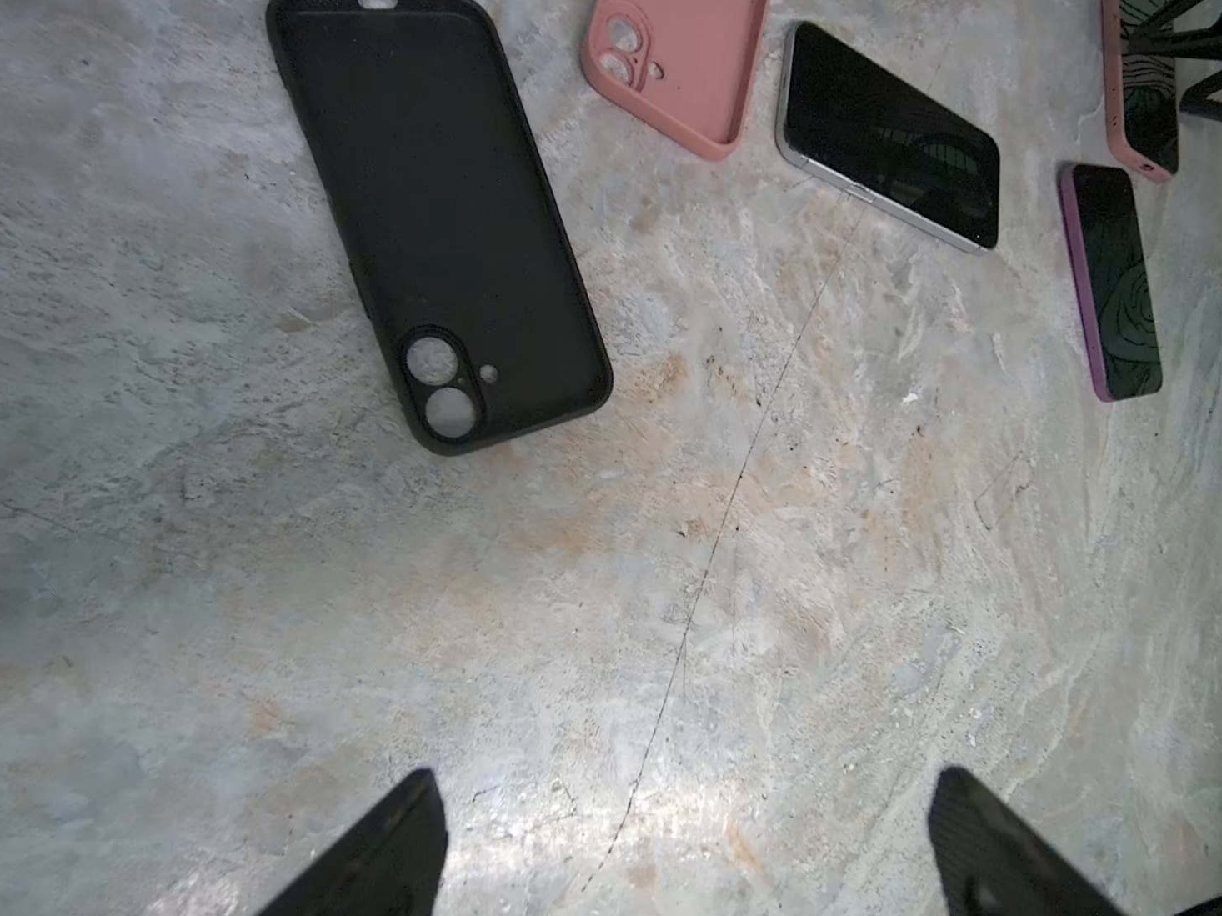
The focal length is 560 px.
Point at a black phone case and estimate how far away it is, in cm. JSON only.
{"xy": [443, 207], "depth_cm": 19.9}
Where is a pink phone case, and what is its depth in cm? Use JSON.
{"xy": [693, 6], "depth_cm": 25.4}
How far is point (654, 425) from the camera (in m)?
0.230
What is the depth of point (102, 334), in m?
0.159
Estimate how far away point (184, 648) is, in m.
0.161
